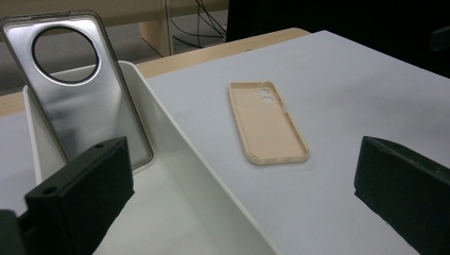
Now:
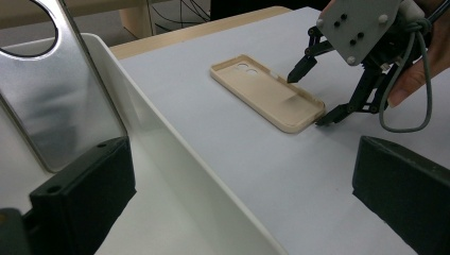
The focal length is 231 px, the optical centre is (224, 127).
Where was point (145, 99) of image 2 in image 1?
[179, 130]
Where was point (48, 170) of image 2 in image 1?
hidden
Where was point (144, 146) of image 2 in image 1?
[169, 167]
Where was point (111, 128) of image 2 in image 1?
[138, 147]
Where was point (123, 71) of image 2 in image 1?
[157, 101]
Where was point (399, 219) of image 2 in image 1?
on the gripper
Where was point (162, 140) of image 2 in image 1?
[192, 169]
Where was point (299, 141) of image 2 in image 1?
[316, 169]
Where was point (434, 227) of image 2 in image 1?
on the gripper
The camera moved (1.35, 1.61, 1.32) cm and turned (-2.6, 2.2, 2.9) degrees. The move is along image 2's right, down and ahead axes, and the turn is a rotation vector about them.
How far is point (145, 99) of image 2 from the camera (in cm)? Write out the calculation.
Same point in image 1: (179, 130)
Lens distortion: small
Without the rotation = (179, 130) rotated by (2.6, -2.2, -2.9) degrees = (170, 122)
Shift in x = 170 - 145 = 25 px
Pixels from centre = 170 - 224 = -54 px
Depth = (focal length × move right - pixels from centre × move ahead) / shift = (231 × 1.35 - (-54) × 1.32) / 25 = (311.85 - (-71.28)) / 25 = 383.13 / 25 = 15.3 cm
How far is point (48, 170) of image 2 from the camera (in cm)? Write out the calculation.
Same point in image 1: hidden, so can't triangulate
Depth by eye ≈ 21.3 cm
